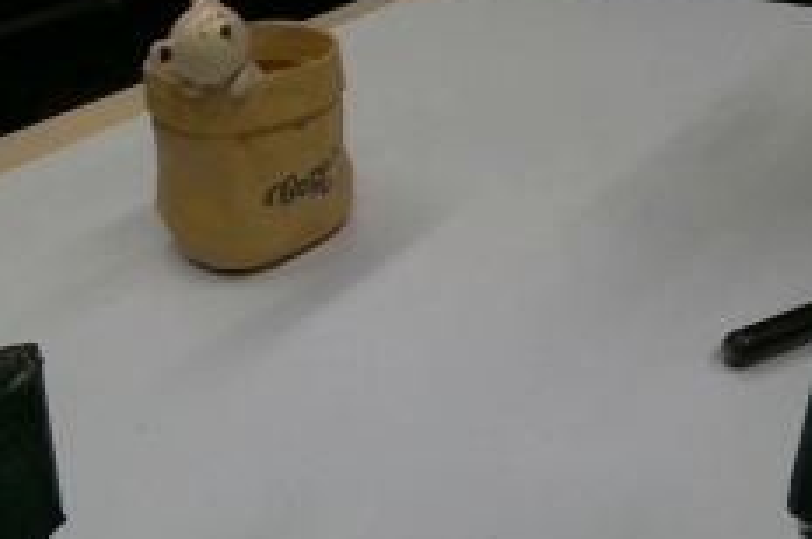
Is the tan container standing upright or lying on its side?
Standing upright
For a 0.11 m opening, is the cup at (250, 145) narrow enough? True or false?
true
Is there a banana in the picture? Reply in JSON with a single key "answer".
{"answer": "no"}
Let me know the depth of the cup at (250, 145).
roughly 0.279 m
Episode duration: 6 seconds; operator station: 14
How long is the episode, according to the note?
The episode lasts 6 seconds.
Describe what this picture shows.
A tan sack-shaped container with a small white bear figure on its rim stands on a white surface, with a dark rod-like object at the right and dark gripper fingers at the lower edges.
